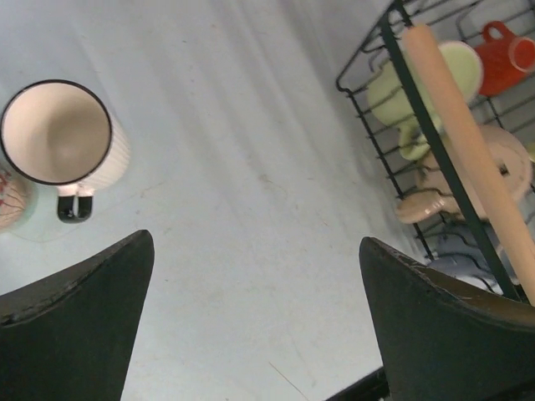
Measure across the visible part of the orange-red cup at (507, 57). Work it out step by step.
Physical size ≈ 7.4 cm
Edge pixels: (504, 24), (510, 86)
Size in pixels = √((510 − 504)² + (86 − 24)²) = 62 px
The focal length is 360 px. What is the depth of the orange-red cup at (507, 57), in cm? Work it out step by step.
Distance = focal length × physical size / size in pixels = 360 × 7.4 / 62 = 43.0 cm
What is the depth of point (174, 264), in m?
0.40
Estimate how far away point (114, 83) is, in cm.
39.6
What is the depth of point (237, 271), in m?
0.41
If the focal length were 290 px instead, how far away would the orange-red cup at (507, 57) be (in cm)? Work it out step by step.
Distance = focal length × physical size / size in pixels = 290 × 7.4 / 62 = 34.6 cm
